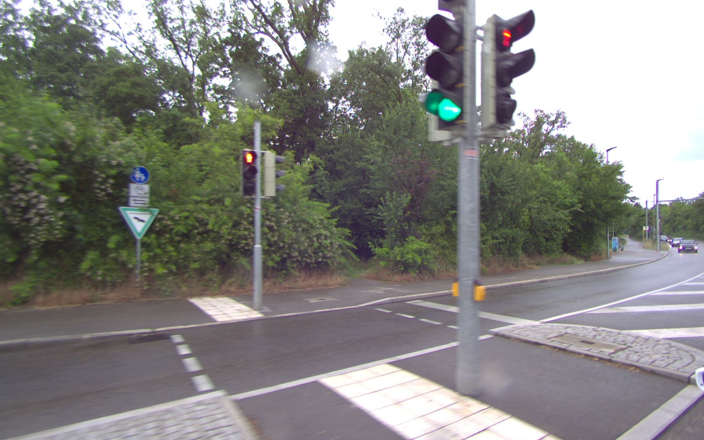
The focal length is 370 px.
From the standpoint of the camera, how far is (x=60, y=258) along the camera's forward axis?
342 inches

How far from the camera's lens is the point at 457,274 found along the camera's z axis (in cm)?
333

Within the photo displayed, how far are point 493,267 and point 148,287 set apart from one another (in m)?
13.2

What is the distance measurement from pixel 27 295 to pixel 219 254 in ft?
13.4

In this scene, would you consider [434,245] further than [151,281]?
Yes

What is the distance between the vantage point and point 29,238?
7.90 meters

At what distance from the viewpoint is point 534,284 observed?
11625 mm

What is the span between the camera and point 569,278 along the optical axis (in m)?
13.0

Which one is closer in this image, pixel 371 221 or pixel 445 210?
pixel 445 210

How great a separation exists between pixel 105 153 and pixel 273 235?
4.35 meters

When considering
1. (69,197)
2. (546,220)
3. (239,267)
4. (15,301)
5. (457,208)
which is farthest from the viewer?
(546,220)

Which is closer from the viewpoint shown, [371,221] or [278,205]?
[278,205]

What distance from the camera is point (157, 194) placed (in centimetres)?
1013

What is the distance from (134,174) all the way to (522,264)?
16.8 m

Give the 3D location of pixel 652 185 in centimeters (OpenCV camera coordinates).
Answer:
(3554, -395, 4325)

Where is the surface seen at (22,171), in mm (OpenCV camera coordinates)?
(-6670, -946, 7559)

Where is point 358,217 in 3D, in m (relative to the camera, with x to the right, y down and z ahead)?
(0.35, -0.13, 20.24)

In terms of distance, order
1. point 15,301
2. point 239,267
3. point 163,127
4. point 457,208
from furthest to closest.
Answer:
point 163,127
point 239,267
point 15,301
point 457,208

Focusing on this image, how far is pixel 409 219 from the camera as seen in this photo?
14.6 meters

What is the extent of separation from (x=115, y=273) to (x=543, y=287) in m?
11.5

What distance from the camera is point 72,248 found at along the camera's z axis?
8.94 metres

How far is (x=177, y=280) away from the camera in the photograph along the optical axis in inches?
377

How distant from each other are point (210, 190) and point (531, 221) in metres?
19.7
